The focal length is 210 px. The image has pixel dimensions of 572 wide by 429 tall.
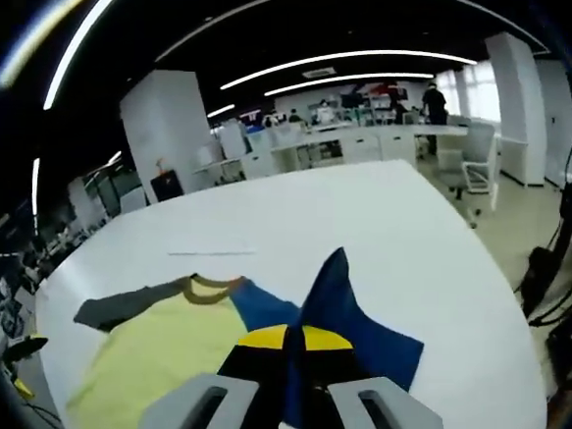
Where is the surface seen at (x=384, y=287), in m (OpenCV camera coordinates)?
(0.138, 0.100, 0.257)

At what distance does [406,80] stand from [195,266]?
652.6cm

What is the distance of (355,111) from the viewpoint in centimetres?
484.8

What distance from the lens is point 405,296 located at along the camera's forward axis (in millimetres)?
229

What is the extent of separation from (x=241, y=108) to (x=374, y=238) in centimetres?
635.3

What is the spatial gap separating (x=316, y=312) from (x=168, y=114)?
3227mm

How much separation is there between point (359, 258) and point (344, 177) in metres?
0.460

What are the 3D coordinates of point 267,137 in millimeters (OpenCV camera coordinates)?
(-214, -883, 2278)

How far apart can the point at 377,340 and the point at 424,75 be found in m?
6.608

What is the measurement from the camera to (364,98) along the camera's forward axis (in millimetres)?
4900

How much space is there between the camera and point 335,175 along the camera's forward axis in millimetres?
774

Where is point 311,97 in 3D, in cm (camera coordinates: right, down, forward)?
(73.8, -349.9, 548.2)

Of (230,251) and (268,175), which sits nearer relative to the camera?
(230,251)

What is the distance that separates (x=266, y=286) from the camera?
1.056 feet

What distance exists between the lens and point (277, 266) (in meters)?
0.363

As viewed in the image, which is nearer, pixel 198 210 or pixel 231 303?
pixel 231 303

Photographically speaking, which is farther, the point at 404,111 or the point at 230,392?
the point at 404,111

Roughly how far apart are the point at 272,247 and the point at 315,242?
89 mm

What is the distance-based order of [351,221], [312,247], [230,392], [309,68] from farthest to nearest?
[309,68] > [351,221] > [312,247] > [230,392]

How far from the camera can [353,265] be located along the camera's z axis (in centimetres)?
31.6

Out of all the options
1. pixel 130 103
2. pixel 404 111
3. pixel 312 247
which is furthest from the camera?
pixel 404 111

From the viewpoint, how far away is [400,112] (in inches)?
130.20

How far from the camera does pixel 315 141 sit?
216.6cm
